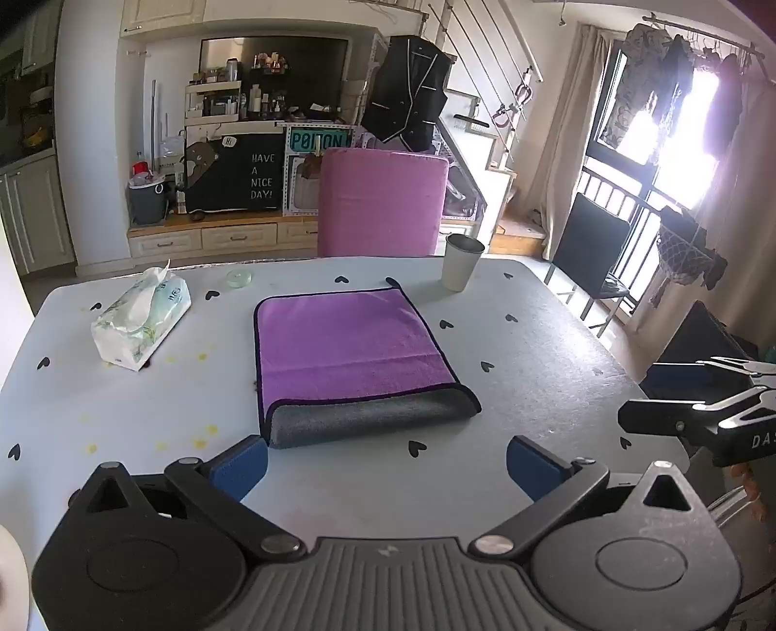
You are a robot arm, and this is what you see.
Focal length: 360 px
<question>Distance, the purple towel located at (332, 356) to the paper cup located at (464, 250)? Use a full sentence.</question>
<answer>In the real scene, the purple towel located at (332, 356) and the paper cup located at (464, 250) are separated by 15.3 inches, point to point.</answer>
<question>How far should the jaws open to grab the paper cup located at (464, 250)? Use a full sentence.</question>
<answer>The real-world width of the paper cup located at (464, 250) is close to 2.6 inches.</answer>
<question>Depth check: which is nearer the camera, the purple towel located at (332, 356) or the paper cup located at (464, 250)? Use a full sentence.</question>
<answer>Weighing the purple towel located at (332, 356) against the paper cup located at (464, 250) for camera distance, the nearer is the purple towel.</answer>
